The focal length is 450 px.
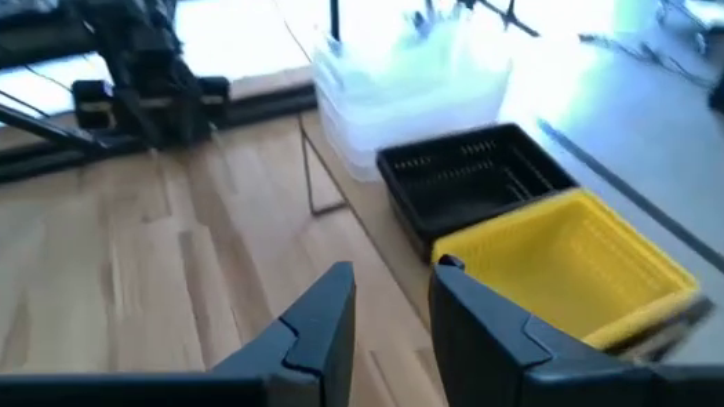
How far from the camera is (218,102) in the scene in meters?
0.629

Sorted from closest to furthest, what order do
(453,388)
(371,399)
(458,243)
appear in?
1. (453,388)
2. (458,243)
3. (371,399)

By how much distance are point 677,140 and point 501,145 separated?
2.249m

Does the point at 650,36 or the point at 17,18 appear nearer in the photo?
the point at 17,18

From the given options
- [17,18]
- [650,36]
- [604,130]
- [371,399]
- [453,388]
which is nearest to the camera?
[453,388]

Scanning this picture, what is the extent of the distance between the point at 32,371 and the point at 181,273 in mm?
187

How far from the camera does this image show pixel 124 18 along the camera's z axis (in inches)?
21.66

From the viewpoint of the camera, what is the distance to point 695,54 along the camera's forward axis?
9.047 feet

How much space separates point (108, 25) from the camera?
0.551 metres

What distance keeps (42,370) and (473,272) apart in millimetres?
478

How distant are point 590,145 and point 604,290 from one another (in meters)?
2.045

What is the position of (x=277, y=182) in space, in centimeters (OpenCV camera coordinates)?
(-13.4, -3.3, 71.1)

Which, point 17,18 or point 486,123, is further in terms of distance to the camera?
point 17,18

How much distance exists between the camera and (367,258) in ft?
1.999

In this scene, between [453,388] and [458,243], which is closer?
[453,388]

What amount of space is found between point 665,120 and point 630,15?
45.09 inches

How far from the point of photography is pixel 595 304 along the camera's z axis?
14.79 inches

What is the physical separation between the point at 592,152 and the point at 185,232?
203.1 cm

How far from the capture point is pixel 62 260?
1.944ft

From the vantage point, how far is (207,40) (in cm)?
103.8

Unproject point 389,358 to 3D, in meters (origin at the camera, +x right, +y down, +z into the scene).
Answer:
(0.031, 0.175, 0.510)

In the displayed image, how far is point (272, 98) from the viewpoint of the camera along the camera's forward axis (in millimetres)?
862

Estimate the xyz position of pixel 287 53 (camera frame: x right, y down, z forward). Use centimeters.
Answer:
(-16.9, -34.1, 101.4)
